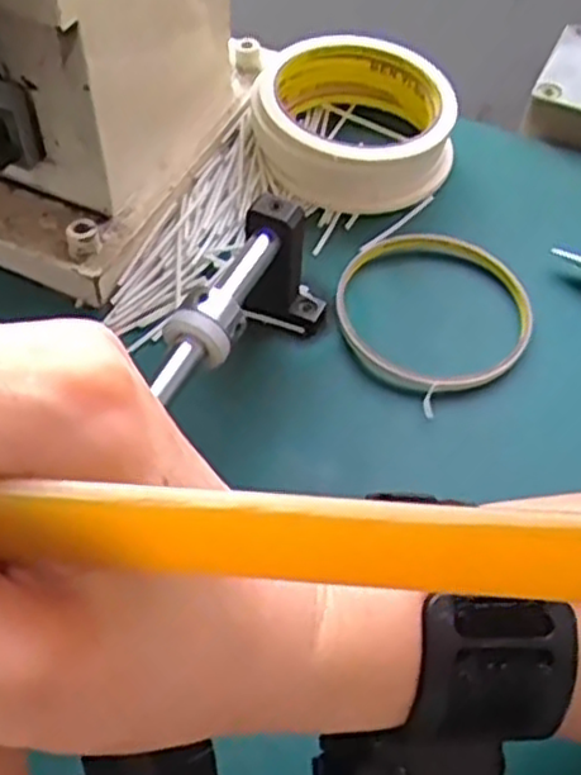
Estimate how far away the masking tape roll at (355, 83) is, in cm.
40.9
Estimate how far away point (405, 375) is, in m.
0.355
